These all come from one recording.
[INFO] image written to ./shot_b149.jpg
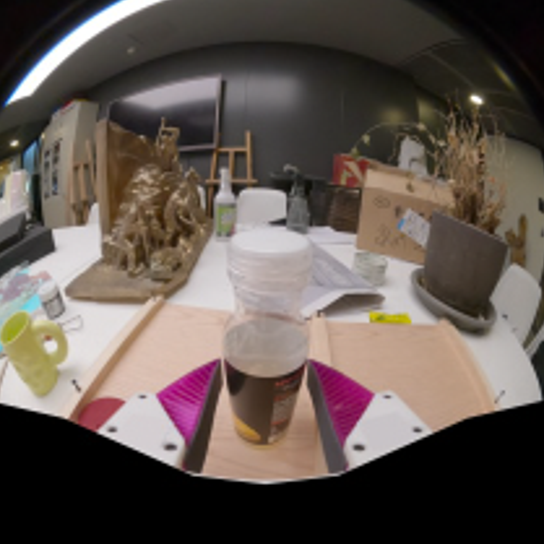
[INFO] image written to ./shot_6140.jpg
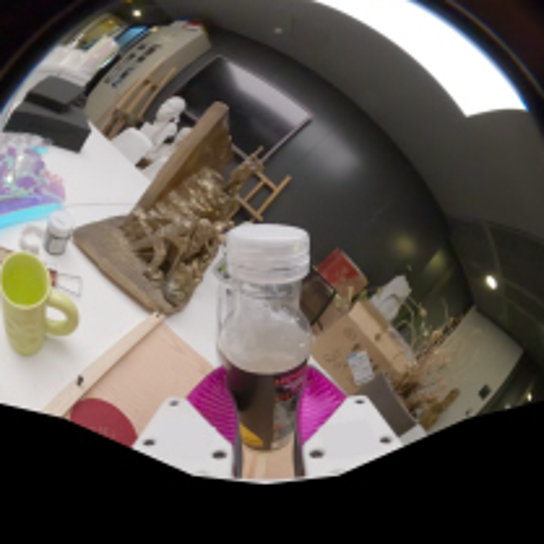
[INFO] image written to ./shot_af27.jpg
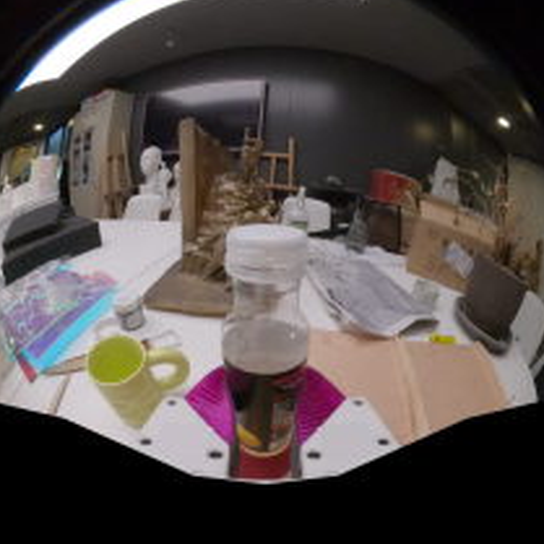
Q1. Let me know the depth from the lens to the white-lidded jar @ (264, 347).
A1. approx. 94 mm

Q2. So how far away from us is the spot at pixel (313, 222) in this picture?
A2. approx. 1640 mm

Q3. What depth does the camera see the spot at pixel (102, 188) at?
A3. approx. 1965 mm

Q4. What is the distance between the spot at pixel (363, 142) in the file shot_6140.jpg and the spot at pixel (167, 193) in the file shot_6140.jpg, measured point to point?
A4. approx. 2449 mm

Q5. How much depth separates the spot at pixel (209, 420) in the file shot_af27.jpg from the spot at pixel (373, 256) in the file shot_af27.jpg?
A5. approx. 768 mm

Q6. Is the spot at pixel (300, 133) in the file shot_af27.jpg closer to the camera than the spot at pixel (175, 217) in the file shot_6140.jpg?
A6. no

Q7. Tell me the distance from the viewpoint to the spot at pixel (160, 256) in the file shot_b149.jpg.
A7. approx. 396 mm

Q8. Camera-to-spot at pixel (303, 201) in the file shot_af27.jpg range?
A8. approx. 696 mm

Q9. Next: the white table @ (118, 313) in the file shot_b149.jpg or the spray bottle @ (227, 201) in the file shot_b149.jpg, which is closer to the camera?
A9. the white table

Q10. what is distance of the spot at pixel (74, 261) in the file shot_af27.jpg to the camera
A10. approx. 579 mm

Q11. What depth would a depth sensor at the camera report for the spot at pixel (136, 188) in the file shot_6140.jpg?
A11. approx. 740 mm

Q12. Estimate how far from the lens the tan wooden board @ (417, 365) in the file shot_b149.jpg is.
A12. approx. 261 mm

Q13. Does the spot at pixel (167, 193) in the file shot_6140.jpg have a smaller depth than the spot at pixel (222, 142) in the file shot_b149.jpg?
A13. yes

